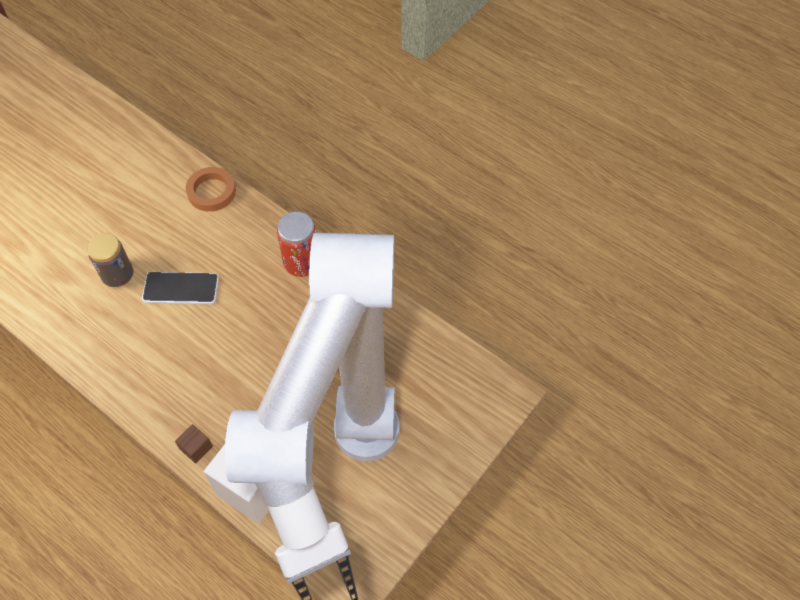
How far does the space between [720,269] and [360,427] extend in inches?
65.04

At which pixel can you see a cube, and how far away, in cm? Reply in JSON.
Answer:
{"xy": [193, 443], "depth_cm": 169.0}

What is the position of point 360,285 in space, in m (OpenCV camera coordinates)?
(-0.051, -0.019, 1.140)

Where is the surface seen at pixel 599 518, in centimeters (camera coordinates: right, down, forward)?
(54.6, 59.8, 241.0)

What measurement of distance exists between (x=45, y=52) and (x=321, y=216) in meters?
0.985

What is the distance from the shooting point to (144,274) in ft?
6.352

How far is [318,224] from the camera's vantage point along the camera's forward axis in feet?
9.507

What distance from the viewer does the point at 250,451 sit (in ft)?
3.811

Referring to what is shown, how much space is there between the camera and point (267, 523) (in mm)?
1660

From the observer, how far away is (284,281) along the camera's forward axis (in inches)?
75.95

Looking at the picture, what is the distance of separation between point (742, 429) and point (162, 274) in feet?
5.529

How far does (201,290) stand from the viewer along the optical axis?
190.7 cm

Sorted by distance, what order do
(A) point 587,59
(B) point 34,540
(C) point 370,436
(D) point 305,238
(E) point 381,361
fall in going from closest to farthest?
1. (E) point 381,361
2. (C) point 370,436
3. (D) point 305,238
4. (B) point 34,540
5. (A) point 587,59

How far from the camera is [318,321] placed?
3.792 ft

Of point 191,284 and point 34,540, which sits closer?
point 191,284

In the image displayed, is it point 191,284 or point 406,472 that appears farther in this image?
point 191,284

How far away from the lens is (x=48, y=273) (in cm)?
193.6

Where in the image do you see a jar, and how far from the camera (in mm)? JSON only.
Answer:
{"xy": [110, 260], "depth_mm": 1837}

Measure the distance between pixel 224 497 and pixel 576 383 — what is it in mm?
1292
